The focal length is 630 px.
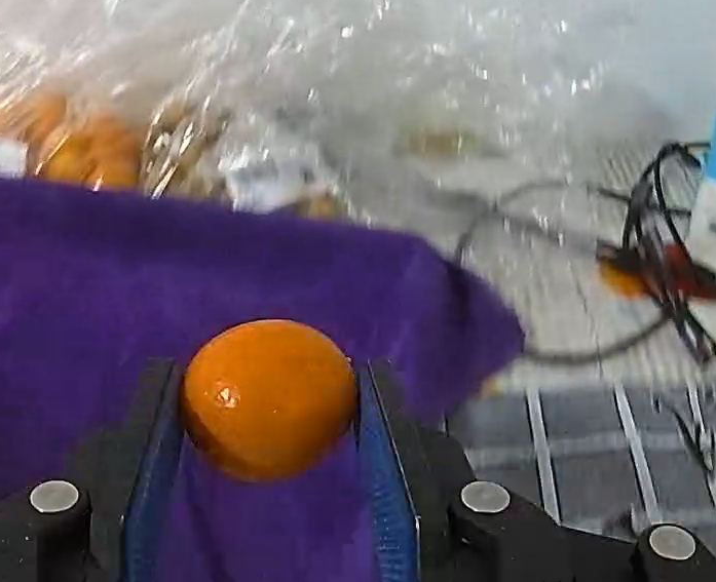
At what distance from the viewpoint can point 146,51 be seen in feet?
1.173

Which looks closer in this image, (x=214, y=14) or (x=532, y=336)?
(x=532, y=336)

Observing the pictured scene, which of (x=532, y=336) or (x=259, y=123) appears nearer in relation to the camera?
(x=532, y=336)

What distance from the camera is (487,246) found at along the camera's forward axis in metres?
0.340

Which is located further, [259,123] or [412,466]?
[259,123]

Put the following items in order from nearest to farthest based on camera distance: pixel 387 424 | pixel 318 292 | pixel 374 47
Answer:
pixel 387 424, pixel 318 292, pixel 374 47

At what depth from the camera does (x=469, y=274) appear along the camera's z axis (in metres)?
0.300

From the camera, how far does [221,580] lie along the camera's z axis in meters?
0.210

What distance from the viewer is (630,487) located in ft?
0.782

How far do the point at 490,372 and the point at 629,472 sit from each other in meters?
0.080

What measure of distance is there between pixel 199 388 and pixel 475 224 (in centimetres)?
26.0

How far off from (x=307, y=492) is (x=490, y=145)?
0.753 ft

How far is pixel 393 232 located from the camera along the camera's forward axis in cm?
29.6

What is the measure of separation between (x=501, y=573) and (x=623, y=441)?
8.40 inches

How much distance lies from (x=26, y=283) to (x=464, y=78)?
267mm

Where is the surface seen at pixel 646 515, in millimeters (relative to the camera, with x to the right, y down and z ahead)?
(118, 93, 227)

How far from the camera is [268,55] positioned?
1.138ft

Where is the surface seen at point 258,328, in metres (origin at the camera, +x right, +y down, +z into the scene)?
(-0.018, 0.007, 0.117)

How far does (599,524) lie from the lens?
0.229 m

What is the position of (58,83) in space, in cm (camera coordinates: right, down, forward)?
(-19.2, -13.2, 36.0)

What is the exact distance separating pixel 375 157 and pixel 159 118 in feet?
0.449

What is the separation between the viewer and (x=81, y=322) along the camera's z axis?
0.290m

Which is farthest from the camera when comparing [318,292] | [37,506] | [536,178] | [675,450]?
[536,178]
